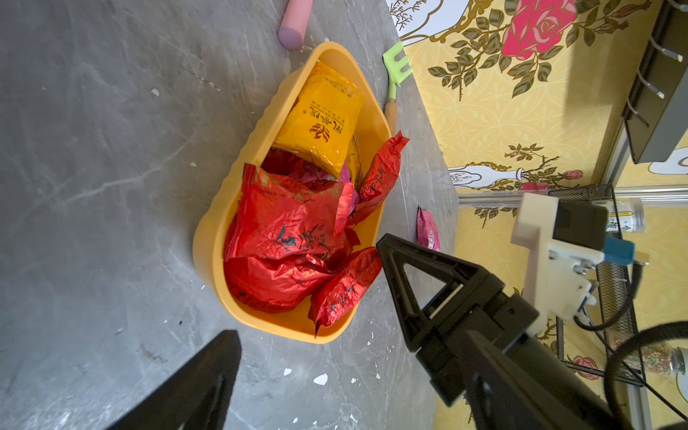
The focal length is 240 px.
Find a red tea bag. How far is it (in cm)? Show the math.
Pixel: (383, 173)
Endpoints: (367, 172), (393, 185)
Size in pixels = sqrt((393 - 367)^2 + (185 - 172)^2) = 29 px
True size ≈ 3.1 cm
Depth = focal length * true size / size in pixels = 240 * 3.1 / 29 = 25.7 cm
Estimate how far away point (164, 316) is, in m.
0.17
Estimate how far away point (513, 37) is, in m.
0.47
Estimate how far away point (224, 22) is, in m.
0.21
